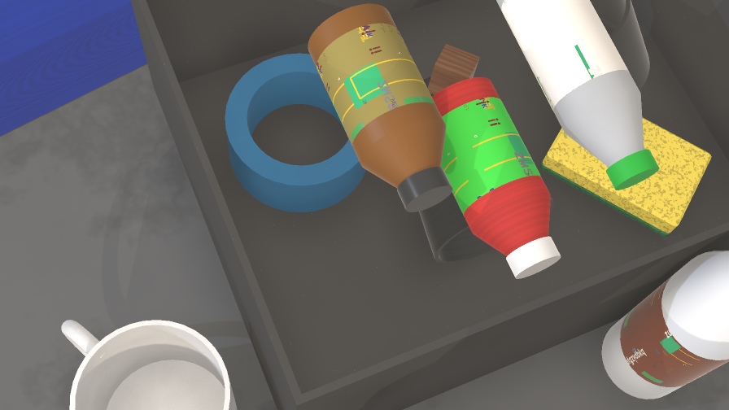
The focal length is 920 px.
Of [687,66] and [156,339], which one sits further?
[687,66]

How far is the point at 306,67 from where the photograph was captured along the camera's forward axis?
67.0 centimetres

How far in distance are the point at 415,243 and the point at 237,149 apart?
0.146m

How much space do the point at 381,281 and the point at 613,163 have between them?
0.609ft

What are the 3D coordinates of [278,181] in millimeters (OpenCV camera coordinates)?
(-59, -17, 633)

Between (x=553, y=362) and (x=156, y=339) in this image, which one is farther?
(x=553, y=362)

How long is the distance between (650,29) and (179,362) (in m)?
0.462

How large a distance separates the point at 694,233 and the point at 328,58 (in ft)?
1.069

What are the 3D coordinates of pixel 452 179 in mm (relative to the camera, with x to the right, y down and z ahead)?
(54, -16, 562)

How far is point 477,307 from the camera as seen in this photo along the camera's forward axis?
65.8cm

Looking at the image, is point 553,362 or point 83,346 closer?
point 83,346

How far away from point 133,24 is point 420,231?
14.27 inches

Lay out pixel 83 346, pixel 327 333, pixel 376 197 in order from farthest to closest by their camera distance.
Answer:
pixel 376 197 → pixel 327 333 → pixel 83 346

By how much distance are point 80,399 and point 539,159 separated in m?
0.378

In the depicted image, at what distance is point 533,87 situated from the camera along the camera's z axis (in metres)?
0.735

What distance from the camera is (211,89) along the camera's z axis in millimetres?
712

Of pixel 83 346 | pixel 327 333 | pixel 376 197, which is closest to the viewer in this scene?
pixel 83 346

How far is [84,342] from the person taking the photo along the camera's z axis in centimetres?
55.0

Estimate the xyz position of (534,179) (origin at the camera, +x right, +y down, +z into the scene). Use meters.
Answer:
(0.102, -0.015, 0.548)

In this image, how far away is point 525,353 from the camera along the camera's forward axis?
626 millimetres

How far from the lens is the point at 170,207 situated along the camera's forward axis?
2.211 ft

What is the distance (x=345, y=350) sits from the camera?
63.9 cm

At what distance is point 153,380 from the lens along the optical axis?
620mm
